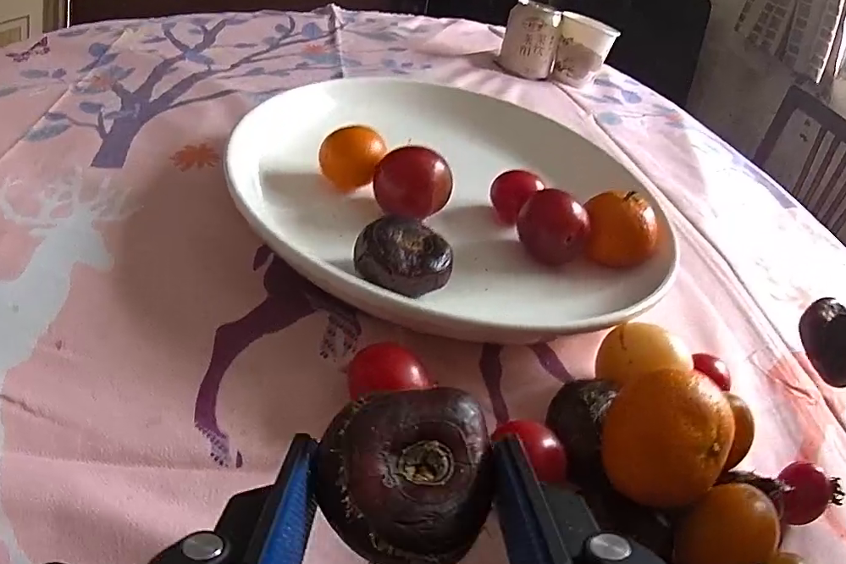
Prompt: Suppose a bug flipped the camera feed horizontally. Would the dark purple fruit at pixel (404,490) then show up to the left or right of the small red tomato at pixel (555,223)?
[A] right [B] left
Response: A

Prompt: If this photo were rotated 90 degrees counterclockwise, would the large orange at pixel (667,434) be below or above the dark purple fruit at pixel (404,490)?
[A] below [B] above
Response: B

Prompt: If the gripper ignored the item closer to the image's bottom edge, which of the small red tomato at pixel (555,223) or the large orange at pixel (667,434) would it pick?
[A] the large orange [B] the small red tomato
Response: B

